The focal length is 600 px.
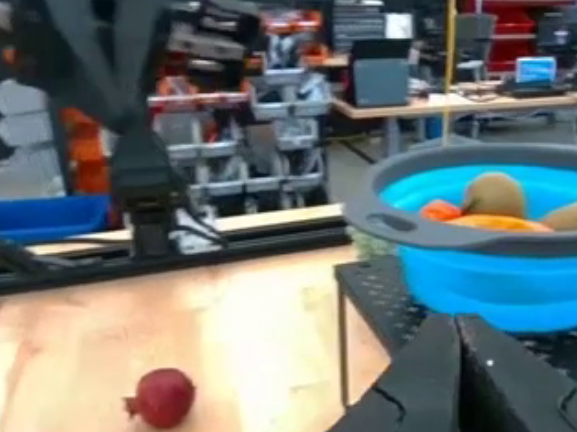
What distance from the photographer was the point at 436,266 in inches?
12.68

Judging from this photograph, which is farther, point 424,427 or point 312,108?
point 312,108

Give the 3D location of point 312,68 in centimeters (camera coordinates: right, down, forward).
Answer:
(10.5, -59.7, 244.4)

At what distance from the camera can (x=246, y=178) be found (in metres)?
2.487

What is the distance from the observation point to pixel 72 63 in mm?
306

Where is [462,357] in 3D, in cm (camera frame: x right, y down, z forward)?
(2.5, 2.0, 8.2)

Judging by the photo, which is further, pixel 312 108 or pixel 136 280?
pixel 312 108

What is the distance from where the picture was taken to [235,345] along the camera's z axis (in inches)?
24.52

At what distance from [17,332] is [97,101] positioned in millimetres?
473

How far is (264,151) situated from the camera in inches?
97.37

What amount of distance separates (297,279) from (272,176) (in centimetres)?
176.1

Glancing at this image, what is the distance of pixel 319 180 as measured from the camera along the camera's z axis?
8.296 feet

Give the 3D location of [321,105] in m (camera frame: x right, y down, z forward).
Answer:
(0.141, -0.447, 2.427)

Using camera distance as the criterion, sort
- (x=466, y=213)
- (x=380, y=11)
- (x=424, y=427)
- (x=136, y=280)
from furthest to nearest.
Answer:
(x=380, y=11) > (x=136, y=280) > (x=466, y=213) > (x=424, y=427)

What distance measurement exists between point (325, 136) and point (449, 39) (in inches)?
52.55

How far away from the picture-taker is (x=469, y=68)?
3.543 m

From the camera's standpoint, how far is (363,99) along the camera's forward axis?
2.410 m

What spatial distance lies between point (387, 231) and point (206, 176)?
2222mm

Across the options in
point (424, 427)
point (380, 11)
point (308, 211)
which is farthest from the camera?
point (380, 11)

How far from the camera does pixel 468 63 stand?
11.715 feet

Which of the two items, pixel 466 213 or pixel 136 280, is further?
pixel 136 280

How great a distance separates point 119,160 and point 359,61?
1.753 meters

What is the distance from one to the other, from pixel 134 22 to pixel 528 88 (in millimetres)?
2655
